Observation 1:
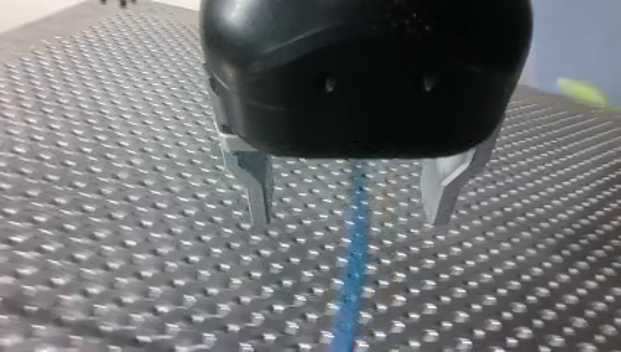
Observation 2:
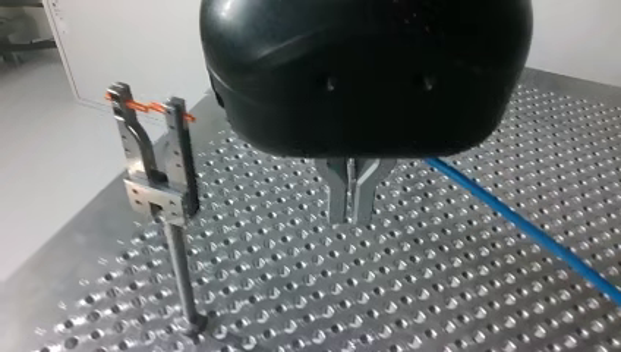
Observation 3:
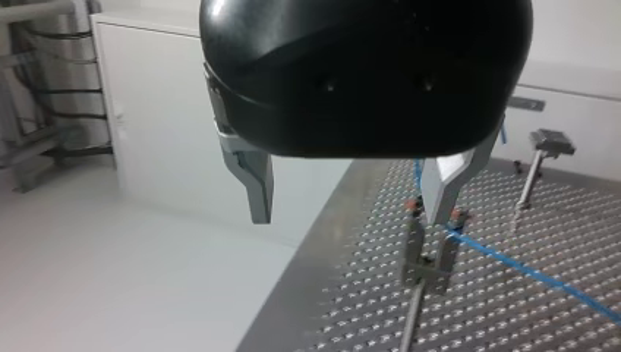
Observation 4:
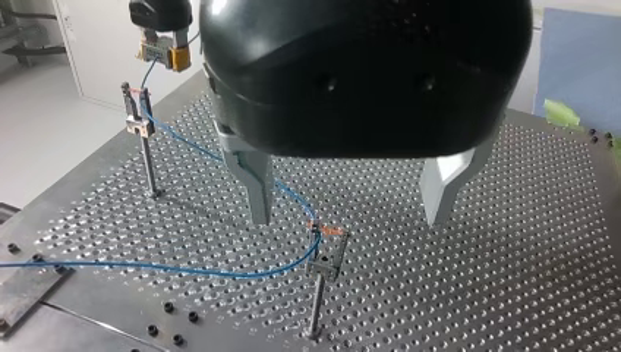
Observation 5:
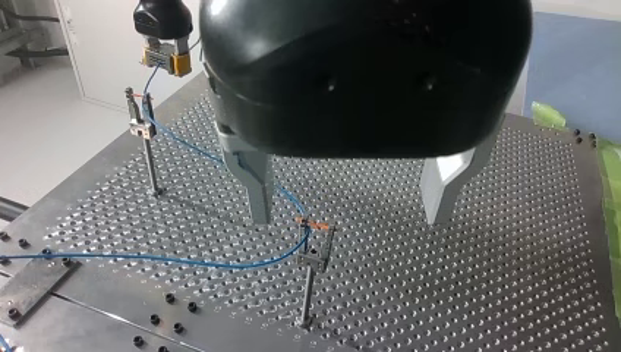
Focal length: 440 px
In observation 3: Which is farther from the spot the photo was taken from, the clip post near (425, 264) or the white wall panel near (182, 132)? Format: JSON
{"estimate": "white wall panel"}
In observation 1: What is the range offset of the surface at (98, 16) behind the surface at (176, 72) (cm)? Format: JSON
{"estimate_cm": 9.7}
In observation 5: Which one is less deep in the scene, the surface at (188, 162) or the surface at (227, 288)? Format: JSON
{"estimate": "surface at (227, 288)"}
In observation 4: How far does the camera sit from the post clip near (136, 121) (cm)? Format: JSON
{"estimate_cm": 54.7}
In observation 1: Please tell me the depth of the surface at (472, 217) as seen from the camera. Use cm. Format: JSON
{"estimate_cm": 36.4}
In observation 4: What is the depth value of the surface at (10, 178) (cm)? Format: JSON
{"estimate_cm": 163.5}
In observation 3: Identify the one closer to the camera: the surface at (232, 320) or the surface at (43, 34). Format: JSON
{"estimate": "surface at (232, 320)"}
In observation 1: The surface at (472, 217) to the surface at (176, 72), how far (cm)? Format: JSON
{"estimate_cm": 34.0}
